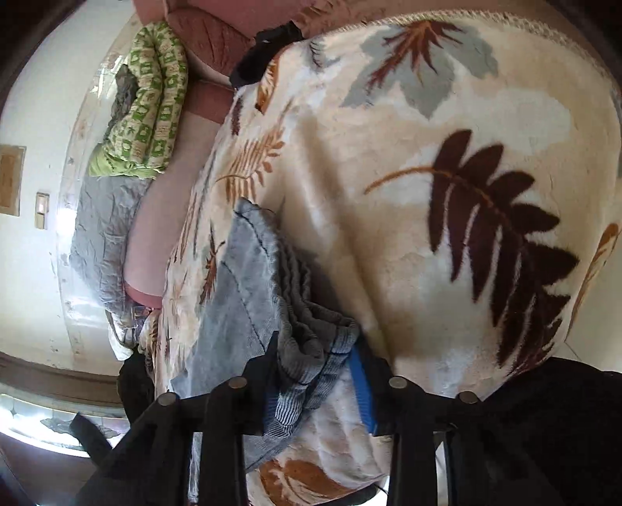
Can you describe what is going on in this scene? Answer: A black gripper is at a crumpled grey garment lying on a cream blanket printed with brown and grey leaves. Behind it is a pink padded seat piled with folded bedding, next to a pale wall. The view is tilted sideways and looks curved, as if through a wide-angle lens.
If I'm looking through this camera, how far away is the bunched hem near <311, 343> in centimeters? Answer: 10.6
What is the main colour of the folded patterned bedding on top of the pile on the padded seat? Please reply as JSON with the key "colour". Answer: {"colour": "green"}
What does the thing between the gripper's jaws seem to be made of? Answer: Soft woven fabric
